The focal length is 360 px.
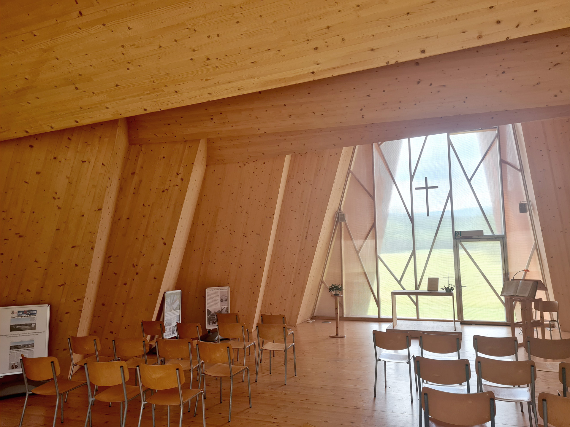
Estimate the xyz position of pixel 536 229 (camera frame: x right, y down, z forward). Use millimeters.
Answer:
(5722, 375, 8234)

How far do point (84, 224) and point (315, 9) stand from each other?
431 centimetres

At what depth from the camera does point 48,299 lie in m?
5.29

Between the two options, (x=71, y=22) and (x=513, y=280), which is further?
(x=513, y=280)

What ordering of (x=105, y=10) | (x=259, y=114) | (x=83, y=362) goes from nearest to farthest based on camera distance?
(x=105, y=10) → (x=83, y=362) → (x=259, y=114)

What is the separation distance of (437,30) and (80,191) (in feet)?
15.7

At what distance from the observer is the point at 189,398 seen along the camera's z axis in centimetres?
324

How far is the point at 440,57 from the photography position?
4.40 metres

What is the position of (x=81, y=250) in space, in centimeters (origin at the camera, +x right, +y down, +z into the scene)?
(-296, 53, 527)

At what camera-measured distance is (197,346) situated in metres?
4.09

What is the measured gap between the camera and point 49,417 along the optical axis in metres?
3.99

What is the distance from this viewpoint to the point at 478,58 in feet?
13.9

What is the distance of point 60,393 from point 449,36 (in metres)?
4.92

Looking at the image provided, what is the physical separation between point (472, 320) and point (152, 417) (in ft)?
27.0

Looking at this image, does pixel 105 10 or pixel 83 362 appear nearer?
pixel 105 10

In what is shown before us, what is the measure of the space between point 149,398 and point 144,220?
3.41 meters

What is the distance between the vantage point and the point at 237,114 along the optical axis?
5.68 m

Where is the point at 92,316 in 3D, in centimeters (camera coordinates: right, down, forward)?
(-327, 176, 614)

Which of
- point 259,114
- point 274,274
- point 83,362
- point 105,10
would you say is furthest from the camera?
point 274,274

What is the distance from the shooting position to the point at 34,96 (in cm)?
370

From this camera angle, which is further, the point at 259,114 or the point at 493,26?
the point at 259,114

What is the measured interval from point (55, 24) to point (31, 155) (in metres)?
2.53

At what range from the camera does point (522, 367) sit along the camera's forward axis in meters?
3.11
